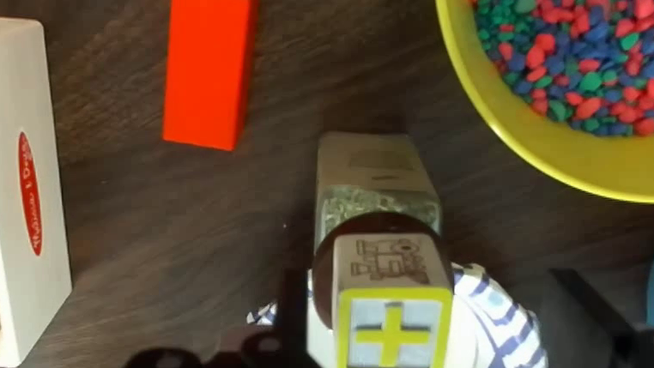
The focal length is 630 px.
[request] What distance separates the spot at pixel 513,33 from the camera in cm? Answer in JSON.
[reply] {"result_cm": 22.8}
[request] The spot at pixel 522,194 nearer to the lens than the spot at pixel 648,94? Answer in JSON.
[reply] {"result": false}
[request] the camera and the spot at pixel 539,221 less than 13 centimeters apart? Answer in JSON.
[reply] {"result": false}
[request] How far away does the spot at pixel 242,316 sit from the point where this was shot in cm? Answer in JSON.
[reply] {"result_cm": 31.6}
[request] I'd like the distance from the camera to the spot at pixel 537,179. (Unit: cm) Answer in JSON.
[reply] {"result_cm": 28.9}
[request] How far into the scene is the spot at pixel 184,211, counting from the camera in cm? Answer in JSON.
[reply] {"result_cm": 29.4}
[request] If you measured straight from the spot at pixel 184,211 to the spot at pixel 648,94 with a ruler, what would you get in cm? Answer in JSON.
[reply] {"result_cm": 19.8}
